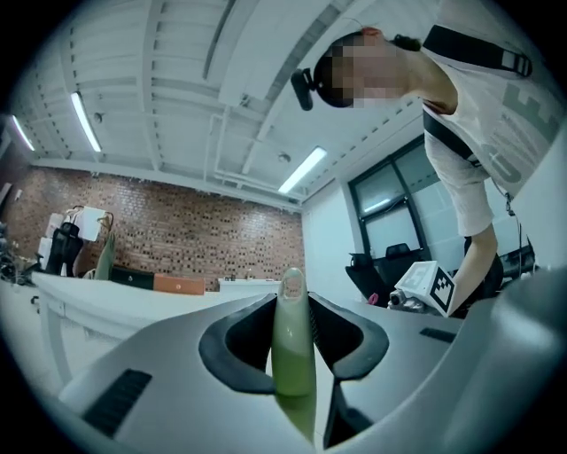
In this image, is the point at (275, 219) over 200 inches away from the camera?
No
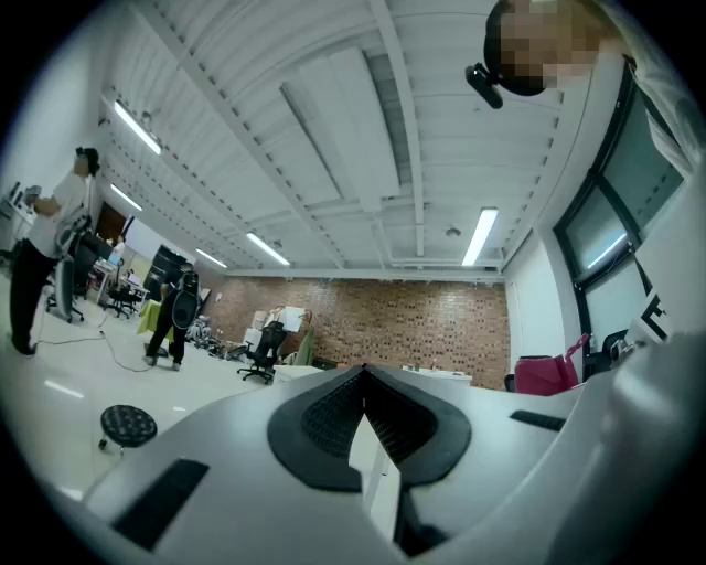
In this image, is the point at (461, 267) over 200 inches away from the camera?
No
